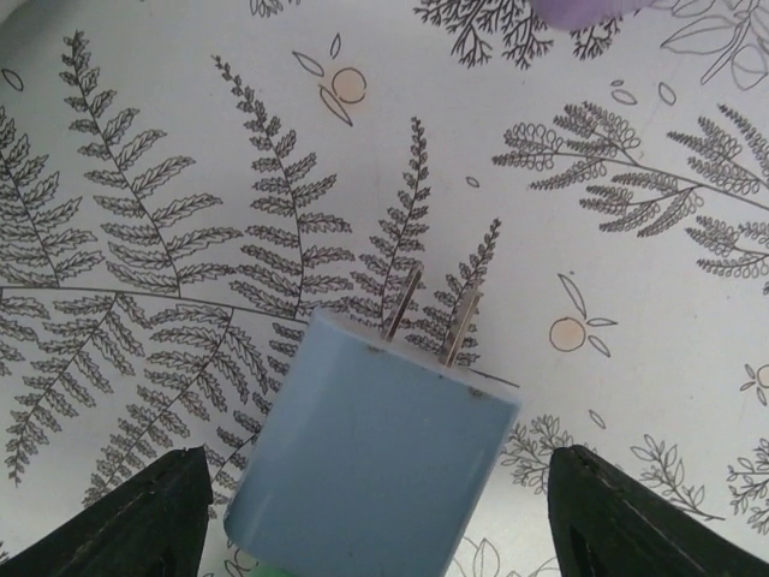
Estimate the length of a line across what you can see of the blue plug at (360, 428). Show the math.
Physical size ~ 3.9 cm
Edges: (281, 393), (483, 484)
Size in pixels = sqrt((483 - 281)**2 + (484 - 393)**2) = 222 px
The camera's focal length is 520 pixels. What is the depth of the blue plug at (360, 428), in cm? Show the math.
Distance from the camera = focal length * physical size / size in pixels = 520 * 3.9 / 222 = 9.1 cm
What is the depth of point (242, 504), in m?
0.09
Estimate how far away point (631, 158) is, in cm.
11.6
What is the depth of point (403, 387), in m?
0.09
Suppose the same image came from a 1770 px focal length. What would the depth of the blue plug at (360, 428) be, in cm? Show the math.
Distance from the camera = focal length * physical size / size in pixels = 1770 * 3.9 / 222 = 31.1 cm
